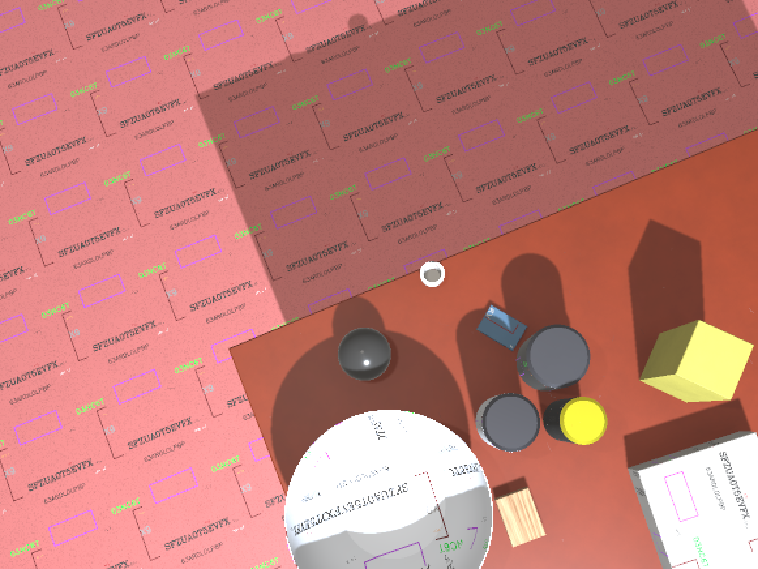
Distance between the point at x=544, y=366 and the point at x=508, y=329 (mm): 119
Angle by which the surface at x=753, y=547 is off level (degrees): 0
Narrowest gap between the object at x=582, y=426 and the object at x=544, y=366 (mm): 14
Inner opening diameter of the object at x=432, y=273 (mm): 24
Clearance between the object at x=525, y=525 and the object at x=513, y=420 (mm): 54
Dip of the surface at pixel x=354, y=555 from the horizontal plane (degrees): 42
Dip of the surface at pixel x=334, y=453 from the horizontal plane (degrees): 56
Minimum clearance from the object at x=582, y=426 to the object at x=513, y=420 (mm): 20
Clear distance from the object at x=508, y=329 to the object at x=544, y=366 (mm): 6
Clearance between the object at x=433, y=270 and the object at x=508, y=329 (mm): 70
